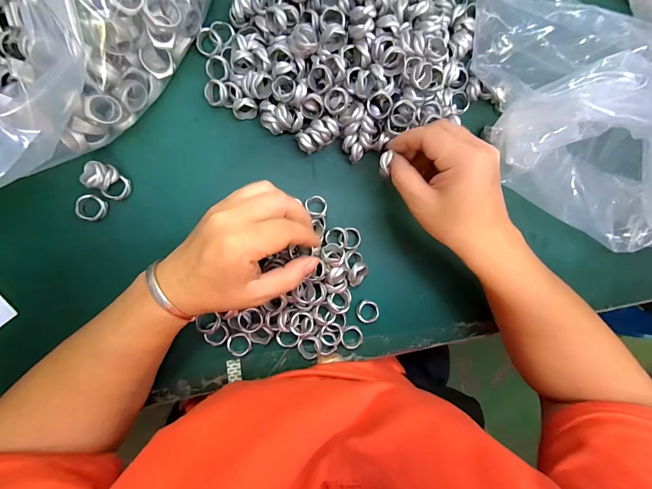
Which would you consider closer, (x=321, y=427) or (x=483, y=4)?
(x=321, y=427)

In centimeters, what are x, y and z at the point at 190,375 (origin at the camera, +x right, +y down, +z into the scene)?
(-12.9, 12.6, 29.5)

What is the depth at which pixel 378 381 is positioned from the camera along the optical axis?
0.914 feet

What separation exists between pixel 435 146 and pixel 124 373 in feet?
0.910

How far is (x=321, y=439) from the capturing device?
21.7cm

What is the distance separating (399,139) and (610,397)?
10.12 inches

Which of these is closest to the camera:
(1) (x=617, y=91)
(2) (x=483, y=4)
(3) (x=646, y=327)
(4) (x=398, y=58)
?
(1) (x=617, y=91)

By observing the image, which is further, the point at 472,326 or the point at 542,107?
the point at 472,326

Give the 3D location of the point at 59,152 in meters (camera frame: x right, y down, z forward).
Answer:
(-0.221, -0.077, 0.256)

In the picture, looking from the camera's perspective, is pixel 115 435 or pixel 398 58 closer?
pixel 115 435

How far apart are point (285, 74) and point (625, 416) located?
37.6 centimetres

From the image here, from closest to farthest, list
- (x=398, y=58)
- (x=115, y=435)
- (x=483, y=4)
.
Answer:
(x=115, y=435)
(x=398, y=58)
(x=483, y=4)

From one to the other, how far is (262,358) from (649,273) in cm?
45.5

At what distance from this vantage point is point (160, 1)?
247 millimetres

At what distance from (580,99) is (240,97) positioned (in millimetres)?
264

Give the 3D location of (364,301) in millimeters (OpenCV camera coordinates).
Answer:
(39, 57, 309)

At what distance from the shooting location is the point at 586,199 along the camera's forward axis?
1.063 feet

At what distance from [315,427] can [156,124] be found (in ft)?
0.965

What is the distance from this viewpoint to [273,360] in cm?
30.3

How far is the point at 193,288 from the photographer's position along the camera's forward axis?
0.213 meters

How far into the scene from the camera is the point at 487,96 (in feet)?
1.074

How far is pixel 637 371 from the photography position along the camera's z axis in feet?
0.798

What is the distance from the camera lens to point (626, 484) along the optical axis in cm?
18.7
